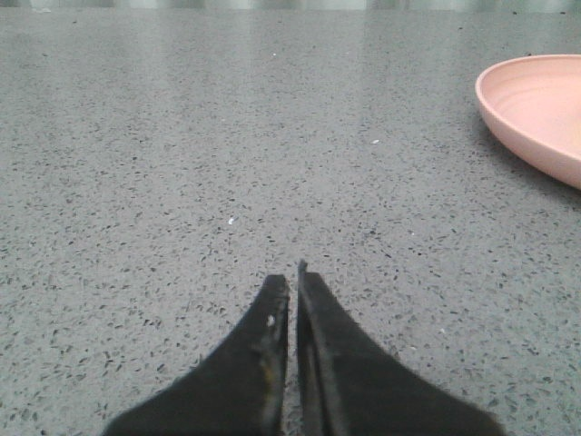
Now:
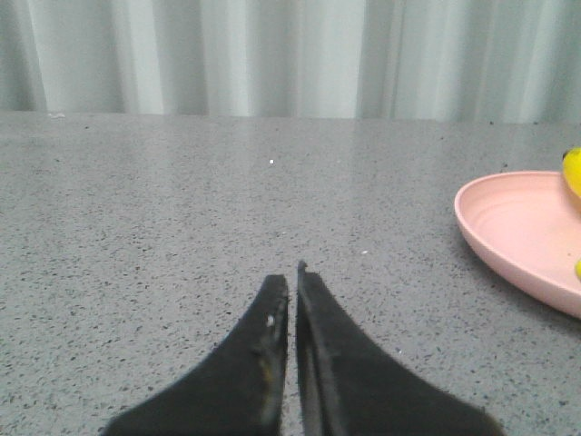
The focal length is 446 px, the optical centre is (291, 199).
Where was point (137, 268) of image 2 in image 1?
[134, 158]
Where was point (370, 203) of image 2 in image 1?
[382, 93]
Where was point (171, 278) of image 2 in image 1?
[170, 167]
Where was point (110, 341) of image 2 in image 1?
[109, 225]
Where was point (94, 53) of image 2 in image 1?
out of view
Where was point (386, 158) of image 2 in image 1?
[399, 49]
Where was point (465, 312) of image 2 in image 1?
[482, 196]
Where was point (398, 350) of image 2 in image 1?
[410, 232]
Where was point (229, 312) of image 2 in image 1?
[233, 199]
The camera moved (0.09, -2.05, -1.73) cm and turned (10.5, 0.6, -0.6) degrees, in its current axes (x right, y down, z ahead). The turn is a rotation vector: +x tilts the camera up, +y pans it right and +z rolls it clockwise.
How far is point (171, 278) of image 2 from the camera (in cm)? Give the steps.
Match in image 1: (170, 167)
Lens distortion: small
Without the rotation = (170, 167) rotated by (-10.5, -0.6, 0.6) degrees = (164, 248)
Shift in y = 248 - 278 = -30 px
Pixels from centre = 248 - 199 = 49 px
Depth = (focal length · move down - pixels from centre · move ahead) / shift = (446 · (-2.05) - 49 · (-1.73)) / (-30) = (-914.3 - (-84.77)) / (-30) = -829.53 / (-30) = 27.7 cm
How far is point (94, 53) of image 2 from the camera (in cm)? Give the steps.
Match in image 1: out of view, so can't triangulate
Depth ≈ 67.1 cm
